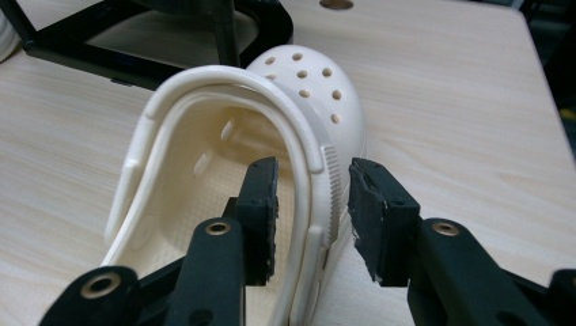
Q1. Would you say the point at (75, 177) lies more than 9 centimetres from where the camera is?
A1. yes

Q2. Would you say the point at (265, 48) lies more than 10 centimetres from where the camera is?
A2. yes

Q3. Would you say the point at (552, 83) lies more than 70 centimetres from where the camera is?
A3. yes

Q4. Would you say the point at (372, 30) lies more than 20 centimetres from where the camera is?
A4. yes

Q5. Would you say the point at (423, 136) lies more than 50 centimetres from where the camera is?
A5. no

